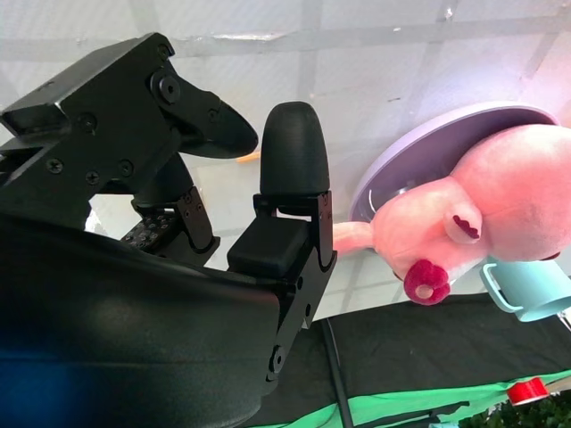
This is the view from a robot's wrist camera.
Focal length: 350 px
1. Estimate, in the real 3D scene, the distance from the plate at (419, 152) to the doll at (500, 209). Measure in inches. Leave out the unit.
3.3
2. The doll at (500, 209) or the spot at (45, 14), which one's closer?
spot at (45, 14)
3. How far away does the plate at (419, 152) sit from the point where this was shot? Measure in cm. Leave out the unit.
30.4
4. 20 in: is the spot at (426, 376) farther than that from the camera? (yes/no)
yes
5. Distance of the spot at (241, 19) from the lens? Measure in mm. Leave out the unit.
196
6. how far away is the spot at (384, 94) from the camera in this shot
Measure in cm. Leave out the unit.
26.0
